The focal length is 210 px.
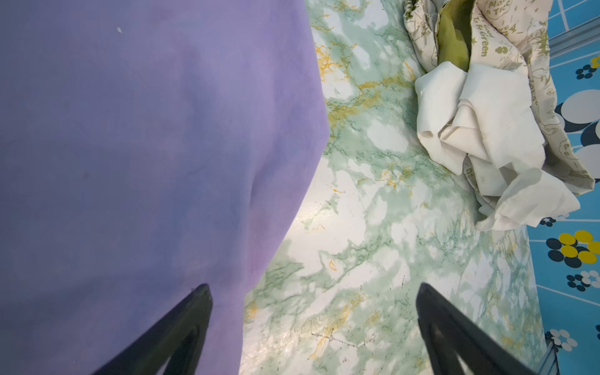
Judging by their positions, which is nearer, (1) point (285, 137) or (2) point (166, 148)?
(2) point (166, 148)

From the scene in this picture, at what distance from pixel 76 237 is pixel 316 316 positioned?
0.182 meters

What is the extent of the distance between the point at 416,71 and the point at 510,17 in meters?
0.172

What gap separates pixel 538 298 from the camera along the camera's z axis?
1.755ft

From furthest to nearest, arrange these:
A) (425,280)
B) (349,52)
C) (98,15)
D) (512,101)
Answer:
1. (512,101)
2. (425,280)
3. (349,52)
4. (98,15)

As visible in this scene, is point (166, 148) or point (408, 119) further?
point (408, 119)

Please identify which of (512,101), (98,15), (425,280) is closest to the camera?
(98,15)

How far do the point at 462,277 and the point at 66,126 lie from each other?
477 millimetres

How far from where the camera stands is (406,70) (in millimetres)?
332

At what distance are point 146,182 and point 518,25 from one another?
551 millimetres

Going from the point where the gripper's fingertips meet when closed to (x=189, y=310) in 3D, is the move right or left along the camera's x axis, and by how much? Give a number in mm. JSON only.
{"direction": "left", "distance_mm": 45}

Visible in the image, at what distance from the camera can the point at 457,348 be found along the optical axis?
0.227 ft

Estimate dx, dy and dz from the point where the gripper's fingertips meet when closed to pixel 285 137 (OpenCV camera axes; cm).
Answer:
(-1.9, -7.8, 6.3)

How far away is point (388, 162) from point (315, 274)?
16.5cm

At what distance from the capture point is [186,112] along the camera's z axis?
4.91 inches

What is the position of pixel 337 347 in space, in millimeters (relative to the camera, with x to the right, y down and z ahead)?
(25, 159, 206)

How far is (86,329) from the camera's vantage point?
102mm

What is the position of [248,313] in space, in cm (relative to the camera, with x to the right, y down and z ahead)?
(-5.1, 10.4, 16.8)

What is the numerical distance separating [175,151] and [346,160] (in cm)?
16.9

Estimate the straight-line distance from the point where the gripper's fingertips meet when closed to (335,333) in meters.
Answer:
0.150

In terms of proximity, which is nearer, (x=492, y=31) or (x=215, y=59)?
(x=215, y=59)

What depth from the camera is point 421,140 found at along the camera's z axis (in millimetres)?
300

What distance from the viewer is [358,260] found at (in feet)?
0.767

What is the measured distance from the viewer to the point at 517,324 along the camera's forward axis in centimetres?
44.7

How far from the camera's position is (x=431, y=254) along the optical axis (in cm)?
30.9

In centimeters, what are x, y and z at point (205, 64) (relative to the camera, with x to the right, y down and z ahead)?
(-6.6, -6.4, 12.9)

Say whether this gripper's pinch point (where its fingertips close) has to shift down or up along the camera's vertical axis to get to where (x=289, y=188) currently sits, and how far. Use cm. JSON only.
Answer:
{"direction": "up", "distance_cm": 4.2}
